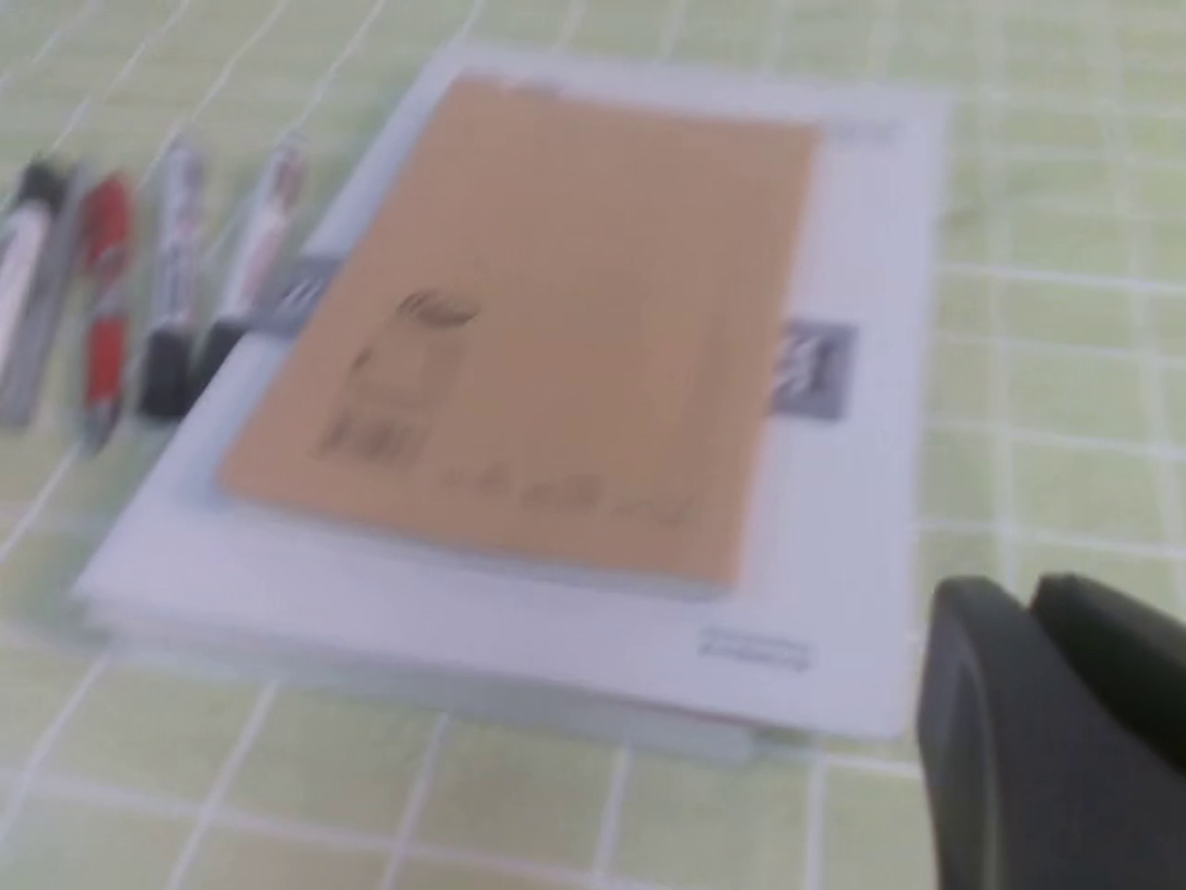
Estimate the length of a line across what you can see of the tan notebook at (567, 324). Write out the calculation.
True span ≈ 14.0 cm
Opposite edges: (337, 282), (774, 363)
Span in pixels = √((774 - 337)² + (363 - 282)²) = 444 px
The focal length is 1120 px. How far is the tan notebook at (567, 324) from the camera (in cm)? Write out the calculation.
Distance = focal length × true span / span in pixels = 1120 × 14.0 / 444 = 35.3 cm
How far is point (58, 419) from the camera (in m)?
0.367
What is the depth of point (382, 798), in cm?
27.3
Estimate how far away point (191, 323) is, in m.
0.388
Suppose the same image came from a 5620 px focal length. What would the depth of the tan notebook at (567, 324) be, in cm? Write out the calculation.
Distance = focal length × true span / span in pixels = 5620 × 14.0 / 444 = 177.2 cm
